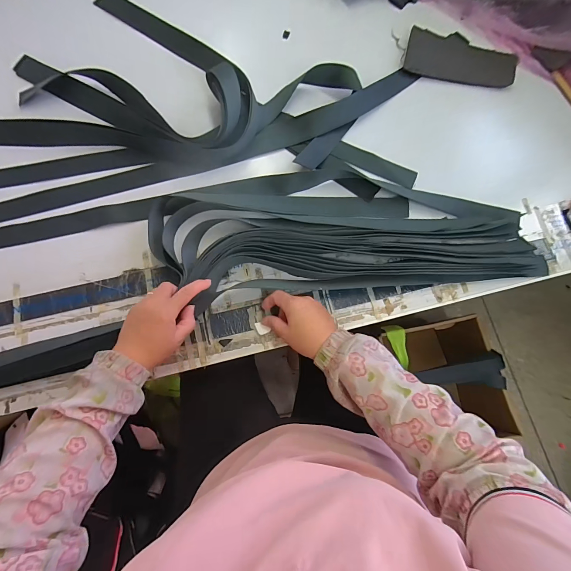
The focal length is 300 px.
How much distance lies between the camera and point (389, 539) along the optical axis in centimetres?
20.4

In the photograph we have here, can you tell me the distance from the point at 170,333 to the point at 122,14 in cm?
67.2

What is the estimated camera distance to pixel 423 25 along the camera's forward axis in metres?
0.630

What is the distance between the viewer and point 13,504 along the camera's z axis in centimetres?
24.1

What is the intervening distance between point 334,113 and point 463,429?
0.527 metres

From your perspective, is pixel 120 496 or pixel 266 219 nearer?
pixel 266 219

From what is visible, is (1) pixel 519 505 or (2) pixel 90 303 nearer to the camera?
(1) pixel 519 505

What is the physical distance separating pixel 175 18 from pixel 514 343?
1.495 metres

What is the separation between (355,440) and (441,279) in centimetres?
28.9

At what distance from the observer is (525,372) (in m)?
1.214

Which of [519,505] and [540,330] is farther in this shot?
[540,330]

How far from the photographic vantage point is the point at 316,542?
211mm

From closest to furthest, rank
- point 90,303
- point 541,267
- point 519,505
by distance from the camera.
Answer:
1. point 519,505
2. point 90,303
3. point 541,267

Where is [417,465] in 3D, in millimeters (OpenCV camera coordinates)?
(142, 196, 326)

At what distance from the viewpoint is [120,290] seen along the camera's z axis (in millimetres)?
470

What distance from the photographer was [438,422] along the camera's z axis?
31.6 centimetres

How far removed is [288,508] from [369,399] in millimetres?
150

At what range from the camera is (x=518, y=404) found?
1.169 m

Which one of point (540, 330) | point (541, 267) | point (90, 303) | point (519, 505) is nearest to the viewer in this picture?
point (519, 505)

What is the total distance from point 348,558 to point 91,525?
565mm

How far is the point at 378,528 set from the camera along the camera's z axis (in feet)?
0.702

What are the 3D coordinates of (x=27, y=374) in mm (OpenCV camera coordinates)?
(-380, 131, 424)

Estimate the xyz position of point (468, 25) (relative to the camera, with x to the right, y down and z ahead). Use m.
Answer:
(0.368, -0.525, 0.648)
